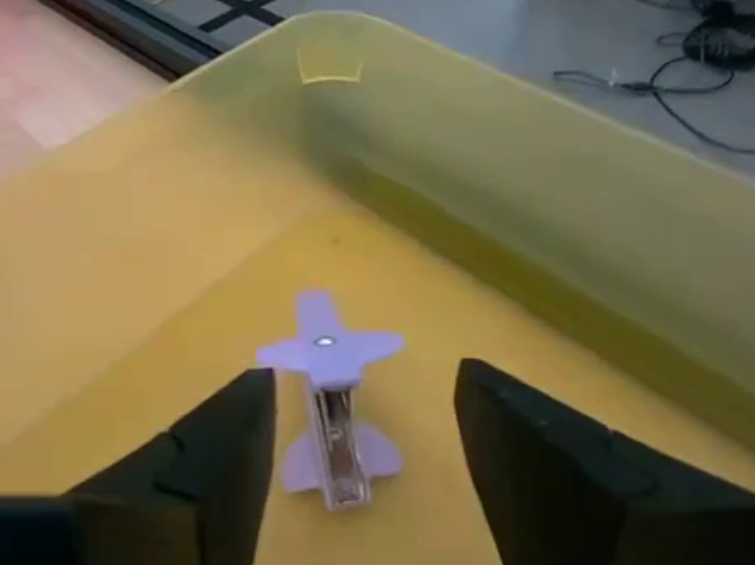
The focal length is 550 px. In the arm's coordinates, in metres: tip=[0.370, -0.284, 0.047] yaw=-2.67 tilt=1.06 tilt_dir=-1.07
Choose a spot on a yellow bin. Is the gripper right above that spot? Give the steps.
Yellow bin: pixel (581, 202)
Where the gripper would land: (362, 468)
Gap right in the image ≈ 0.059 m
Gap up in the image ≈ 0.051 m
Image right, in the arm's axes = (cos(yaw), sin(yaw)) = (cos(-2.67), sin(-2.67)) = (-0.891, -0.454)
Image up, in the arm's axes = (-sin(yaw), cos(yaw)) = (0.454, -0.891)
Move = gap right · image right + gap up · image up = 0.059 · (-0.891, -0.454) + 0.051 · (0.454, -0.891) = (-0.029, -0.072) m
New position = tip + move = (0.370, -0.284) + (-0.029, -0.072) = (0.341, -0.356) m
Length of the move = √((-0.029)² + (-0.072)²) = 0.078 m
Lined up (within 0.02 m)? 0.078 ≥ 0.02, so no
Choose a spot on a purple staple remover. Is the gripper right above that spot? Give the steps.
Purple staple remover: pixel (327, 401)
Where the gripper would land: (362, 468)
Gap right in the image ≈ -0.008 m
Gap up in the image ≈ 0.011 m
Image right, in the arm's axes = (cos(yaw), sin(yaw)) = (cos(-2.67), sin(-2.67)) = (-0.891, -0.454)
Image up, in the arm's axes = (-sin(yaw), cos(yaw)) = (0.454, -0.891)
Move = gap right · image right + gap up · image up = -0.008 · (-0.891, -0.454) + 0.011 · (0.454, -0.891) = (0.012, -0.006) m
New position = tip + move = (0.370, -0.284) + (0.012, -0.006) = (0.382, -0.290) m
Length of the move = √(0.012² + (-0.006)²) = 0.013 m
Lined up (within 0.02 m)? 0.013 < 0.02, so yes
